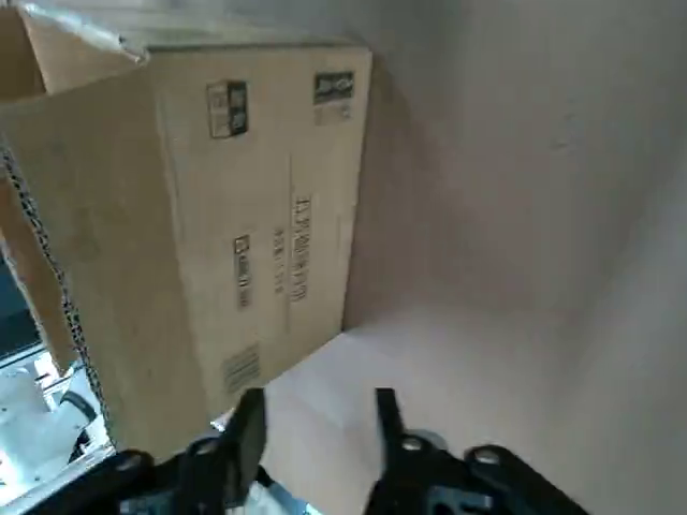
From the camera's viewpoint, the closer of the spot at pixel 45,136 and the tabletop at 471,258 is the spot at pixel 45,136.
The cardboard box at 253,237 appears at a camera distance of 34.2 cm.
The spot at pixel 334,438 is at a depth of 65.0 cm.
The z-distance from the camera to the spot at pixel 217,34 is 28.1 cm.
